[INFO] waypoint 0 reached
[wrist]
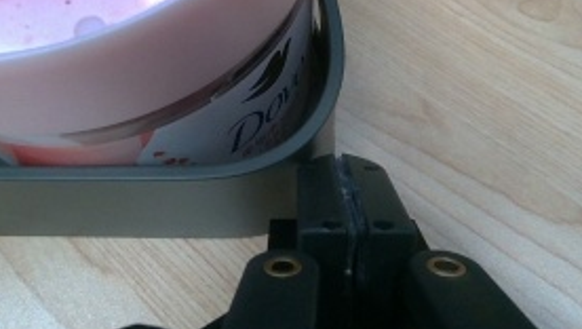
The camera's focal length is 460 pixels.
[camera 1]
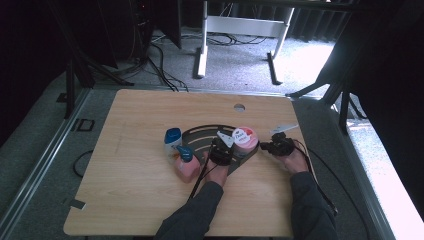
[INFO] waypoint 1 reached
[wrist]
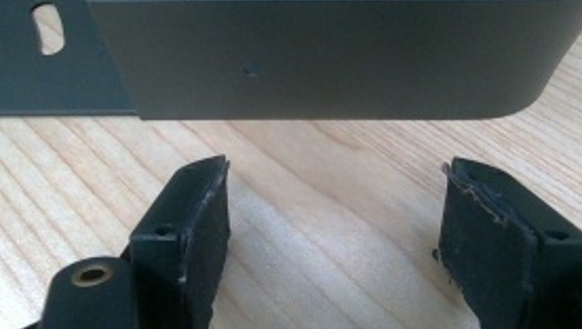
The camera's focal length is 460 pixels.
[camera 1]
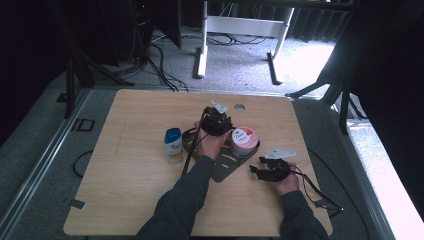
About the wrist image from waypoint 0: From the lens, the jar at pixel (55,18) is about 6.3 cm away.
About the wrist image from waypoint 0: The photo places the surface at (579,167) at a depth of 12.9 cm.
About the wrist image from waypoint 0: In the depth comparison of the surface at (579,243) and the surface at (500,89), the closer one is the surface at (579,243).
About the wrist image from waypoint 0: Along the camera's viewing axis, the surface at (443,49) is 14.8 cm out.
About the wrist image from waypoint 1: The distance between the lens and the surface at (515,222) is 6.8 cm.
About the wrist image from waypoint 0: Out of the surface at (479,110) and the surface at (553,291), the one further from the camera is the surface at (479,110).
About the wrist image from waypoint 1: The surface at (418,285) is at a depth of 10.3 cm.
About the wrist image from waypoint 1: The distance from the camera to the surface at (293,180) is 11.8 cm.
